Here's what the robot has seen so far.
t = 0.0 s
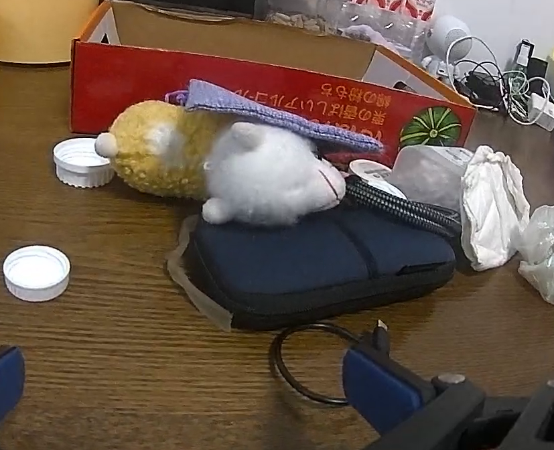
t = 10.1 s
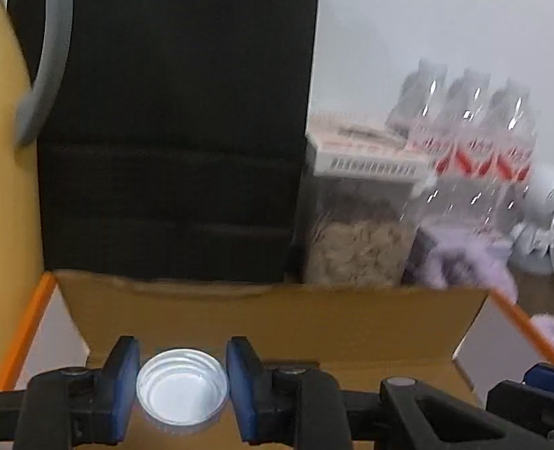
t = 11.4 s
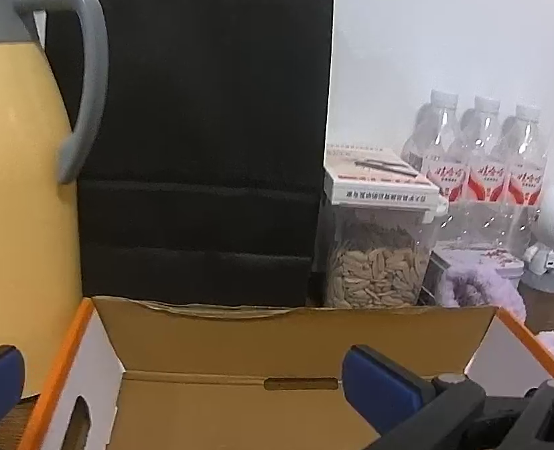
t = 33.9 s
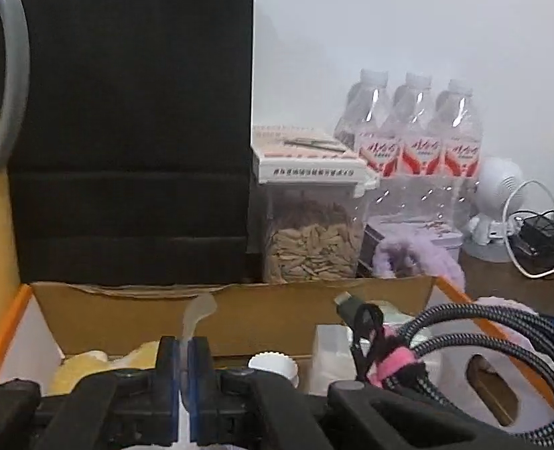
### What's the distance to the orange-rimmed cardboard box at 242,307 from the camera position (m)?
0.373 m

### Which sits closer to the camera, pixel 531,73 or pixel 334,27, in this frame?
pixel 334,27

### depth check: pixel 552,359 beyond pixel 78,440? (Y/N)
Y

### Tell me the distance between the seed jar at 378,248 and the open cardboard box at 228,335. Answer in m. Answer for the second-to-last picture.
0.184 m

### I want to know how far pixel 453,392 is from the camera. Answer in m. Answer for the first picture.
0.096 m

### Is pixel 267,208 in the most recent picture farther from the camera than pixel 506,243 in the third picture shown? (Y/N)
N

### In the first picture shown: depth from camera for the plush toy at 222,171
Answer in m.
0.218 m

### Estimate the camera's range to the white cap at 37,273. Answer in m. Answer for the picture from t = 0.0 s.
0.197 m

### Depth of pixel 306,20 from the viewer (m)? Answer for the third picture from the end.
0.375 m

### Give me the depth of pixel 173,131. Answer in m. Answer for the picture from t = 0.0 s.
0.260 m

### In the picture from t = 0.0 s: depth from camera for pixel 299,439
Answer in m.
0.174 m

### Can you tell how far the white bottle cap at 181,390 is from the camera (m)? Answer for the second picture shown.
0.127 m

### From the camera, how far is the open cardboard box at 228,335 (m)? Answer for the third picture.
0.359 m

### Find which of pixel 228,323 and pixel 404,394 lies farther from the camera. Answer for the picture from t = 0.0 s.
pixel 228,323

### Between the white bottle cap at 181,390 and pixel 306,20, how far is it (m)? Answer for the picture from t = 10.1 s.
0.326 m

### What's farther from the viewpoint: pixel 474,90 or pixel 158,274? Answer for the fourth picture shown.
pixel 474,90

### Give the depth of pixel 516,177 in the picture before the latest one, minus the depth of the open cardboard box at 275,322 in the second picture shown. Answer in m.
0.222 m

